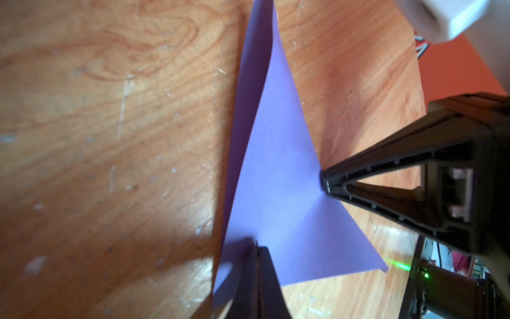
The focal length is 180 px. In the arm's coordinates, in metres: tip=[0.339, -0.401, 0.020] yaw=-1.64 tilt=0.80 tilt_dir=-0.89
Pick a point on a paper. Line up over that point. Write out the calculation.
Paper: at (281, 165)
Where the gripper would land: (254, 254)
Gap right in the picture ≈ 0.019 m
Gap up in the picture ≈ 0.044 m
Picture right, in the arm's axes = (cos(yaw), sin(yaw)) = (cos(-1.64), sin(-1.64)) = (-0.069, -0.998)
Picture up, in the arm's axes = (-sin(yaw), cos(yaw)) = (0.998, -0.069)
Move = gap right × picture right + gap up × picture up = 0.019 × (-0.069, -0.998) + 0.044 × (0.998, -0.069) = (0.043, -0.022) m
New position = tip + move = (0.339, -0.401) + (0.043, -0.022) = (0.382, -0.423) m
Length of the move = √(0.043² + (-0.022)²) = 0.048 m
Lined up to begin with (within 0.02 m)? 0.048 ≥ 0.02, so no
